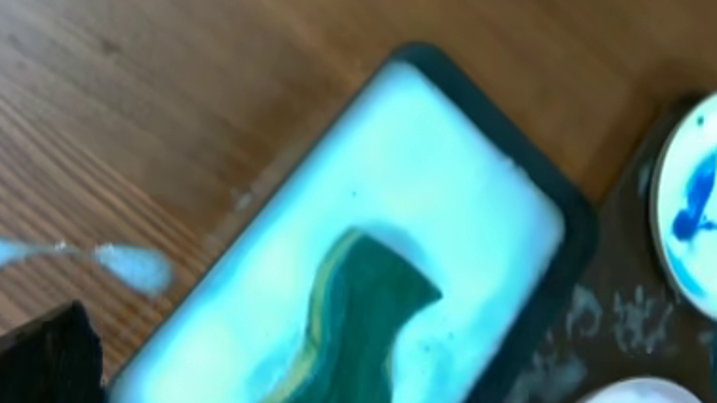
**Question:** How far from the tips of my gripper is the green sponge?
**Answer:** roughly 11.4 inches

